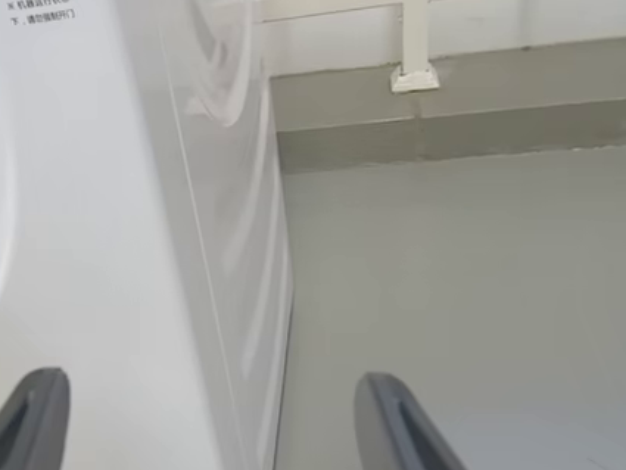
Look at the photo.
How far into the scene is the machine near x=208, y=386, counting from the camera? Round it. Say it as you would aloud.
forty-one centimetres
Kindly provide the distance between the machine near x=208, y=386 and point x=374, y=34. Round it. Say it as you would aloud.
eighty-seven centimetres
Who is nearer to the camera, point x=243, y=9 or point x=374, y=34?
point x=243, y=9
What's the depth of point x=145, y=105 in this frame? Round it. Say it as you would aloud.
thirty-two centimetres
